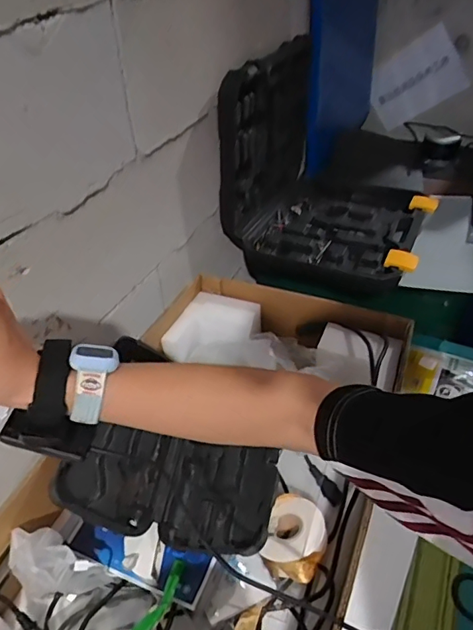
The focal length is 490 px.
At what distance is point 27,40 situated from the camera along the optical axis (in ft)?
1.668

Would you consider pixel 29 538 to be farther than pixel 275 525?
No

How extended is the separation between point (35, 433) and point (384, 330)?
1.852ft

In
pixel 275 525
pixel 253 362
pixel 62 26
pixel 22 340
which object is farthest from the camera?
pixel 253 362

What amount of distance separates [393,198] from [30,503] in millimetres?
1091

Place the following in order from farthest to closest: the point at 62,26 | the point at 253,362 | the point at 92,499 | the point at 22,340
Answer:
the point at 253,362, the point at 92,499, the point at 62,26, the point at 22,340

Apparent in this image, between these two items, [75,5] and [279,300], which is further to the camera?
[279,300]

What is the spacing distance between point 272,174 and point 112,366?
935 mm

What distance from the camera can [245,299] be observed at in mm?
881

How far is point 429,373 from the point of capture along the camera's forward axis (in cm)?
95.6

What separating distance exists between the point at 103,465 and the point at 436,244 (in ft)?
2.821

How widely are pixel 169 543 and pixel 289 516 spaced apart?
0.164 meters

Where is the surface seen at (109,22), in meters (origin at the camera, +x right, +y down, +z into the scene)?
(-0.162, -0.372, 0.616)

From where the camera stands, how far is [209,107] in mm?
906

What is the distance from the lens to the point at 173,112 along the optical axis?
3.235ft

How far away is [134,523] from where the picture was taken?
630mm

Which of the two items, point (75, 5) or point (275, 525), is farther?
point (275, 525)

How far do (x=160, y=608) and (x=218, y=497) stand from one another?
13.9 centimetres

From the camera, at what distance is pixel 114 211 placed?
71.4 centimetres

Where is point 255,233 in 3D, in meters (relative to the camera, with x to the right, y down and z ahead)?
(0.042, -0.180, 1.079)

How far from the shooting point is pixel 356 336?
0.773 metres

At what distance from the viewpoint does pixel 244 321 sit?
85.1 cm

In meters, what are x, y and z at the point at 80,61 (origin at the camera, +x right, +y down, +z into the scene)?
(-0.186, -0.302, 0.577)
